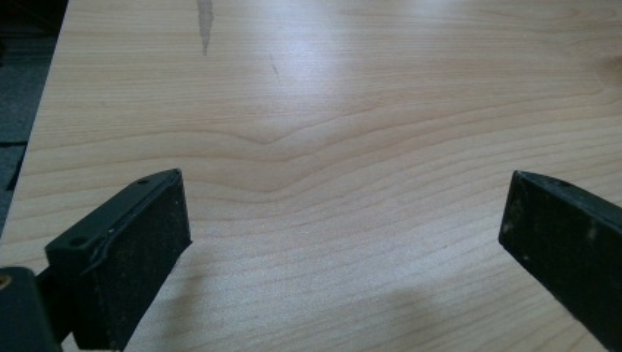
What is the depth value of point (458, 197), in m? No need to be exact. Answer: Around 0.16m
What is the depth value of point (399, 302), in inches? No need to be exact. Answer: Around 5in
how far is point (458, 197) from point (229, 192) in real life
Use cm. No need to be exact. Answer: Around 11cm
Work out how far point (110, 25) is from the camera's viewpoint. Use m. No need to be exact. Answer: Around 0.20m
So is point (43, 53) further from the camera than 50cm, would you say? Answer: Yes
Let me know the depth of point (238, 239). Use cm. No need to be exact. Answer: Around 13cm
